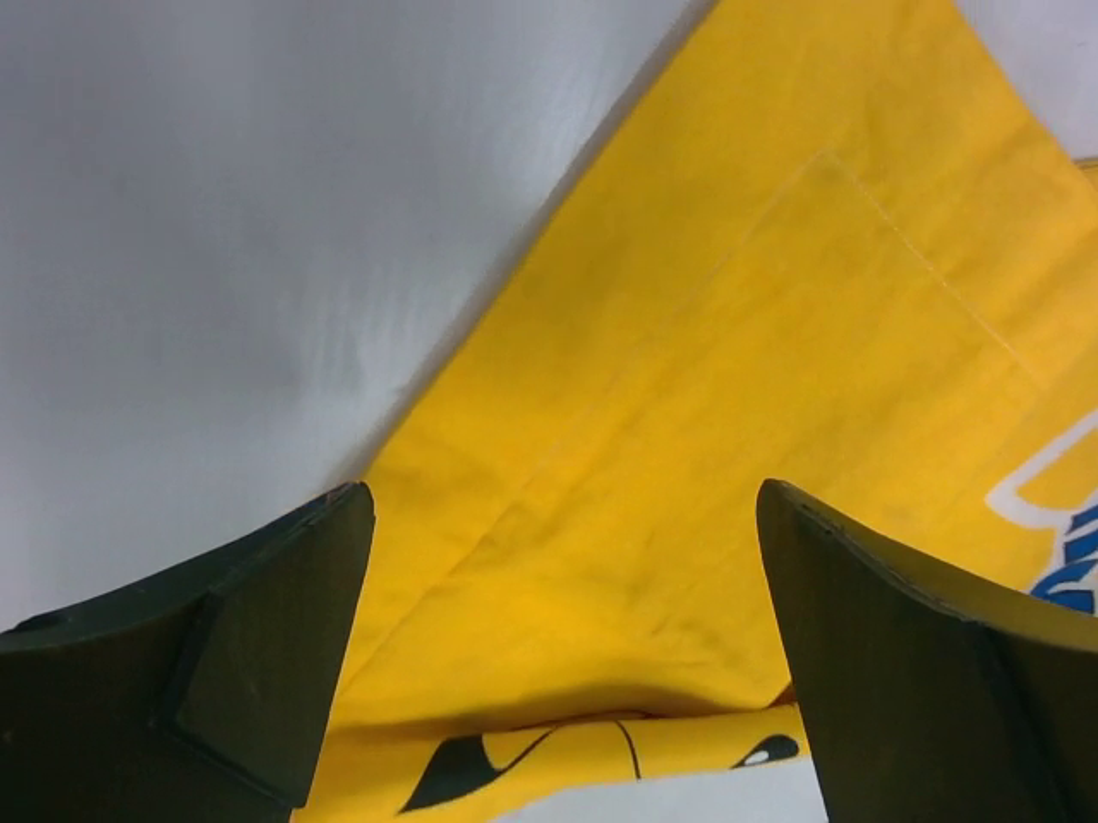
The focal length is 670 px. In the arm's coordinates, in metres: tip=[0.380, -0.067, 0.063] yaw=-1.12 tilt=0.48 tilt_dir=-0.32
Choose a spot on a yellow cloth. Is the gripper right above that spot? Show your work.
Yellow cloth: at (817, 275)
Spot straight below the gripper: (515, 416)
Gap right in the image ≈ 0.088 m
Gap up in the image ≈ 0.030 m
Image right, in the arm's axes = (cos(yaw), sin(yaw)) = (cos(-1.12), sin(-1.12)) = (0.436, -0.900)
Image up, in the arm's axes = (-sin(yaw), cos(yaw)) = (0.900, 0.436)
Move = gap right · image right + gap up · image up = 0.088 · (0.436, -0.900) + 0.030 · (0.900, 0.436) = (0.065, -0.066) m
New position = tip + move = (0.380, -0.067) + (0.065, -0.066) = (0.445, -0.133) m
Distance to move = √(0.065² + (-0.066)²) = 0.093 m
Lined up (within 0.02 m)? 0.093 ≥ 0.02, so no
